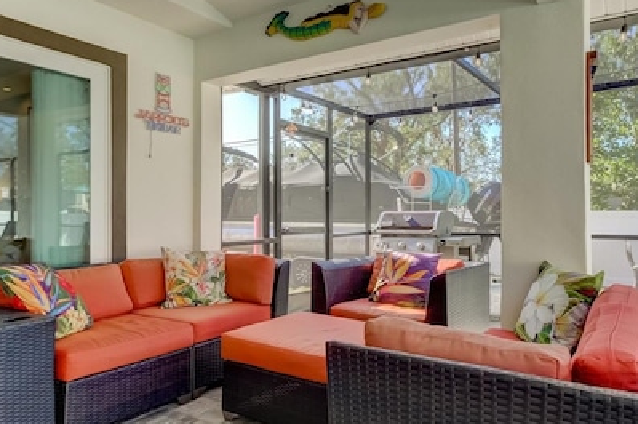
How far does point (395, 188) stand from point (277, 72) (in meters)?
2.69

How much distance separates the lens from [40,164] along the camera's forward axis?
11.7ft

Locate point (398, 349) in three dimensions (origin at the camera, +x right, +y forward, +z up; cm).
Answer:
(24, 147, -41)

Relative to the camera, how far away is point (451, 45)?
13.8ft

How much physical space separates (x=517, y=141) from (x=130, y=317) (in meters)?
2.79

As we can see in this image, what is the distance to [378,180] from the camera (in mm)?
6536

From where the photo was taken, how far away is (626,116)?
15.8 feet

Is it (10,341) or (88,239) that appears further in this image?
(88,239)

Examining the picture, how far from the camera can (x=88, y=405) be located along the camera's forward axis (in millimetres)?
2560

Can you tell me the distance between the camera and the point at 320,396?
2.39 metres

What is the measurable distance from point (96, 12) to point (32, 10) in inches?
19.8

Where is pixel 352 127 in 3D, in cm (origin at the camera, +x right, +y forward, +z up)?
(44, 634, 112)

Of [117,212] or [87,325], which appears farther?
[117,212]

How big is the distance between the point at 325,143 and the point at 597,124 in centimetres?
302

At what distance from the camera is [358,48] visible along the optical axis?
3.69 m

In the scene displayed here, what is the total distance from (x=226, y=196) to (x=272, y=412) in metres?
2.85

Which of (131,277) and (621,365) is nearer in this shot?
(621,365)

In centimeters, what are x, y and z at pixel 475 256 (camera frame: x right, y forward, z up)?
(182, 559, -52)

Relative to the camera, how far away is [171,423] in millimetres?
2817

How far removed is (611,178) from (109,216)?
15.7 feet

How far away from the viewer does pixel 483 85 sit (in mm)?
5078

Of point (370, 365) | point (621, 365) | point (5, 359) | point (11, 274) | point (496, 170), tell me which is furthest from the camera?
point (496, 170)

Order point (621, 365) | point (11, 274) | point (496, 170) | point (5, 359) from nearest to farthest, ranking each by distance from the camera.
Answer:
point (621, 365)
point (5, 359)
point (11, 274)
point (496, 170)
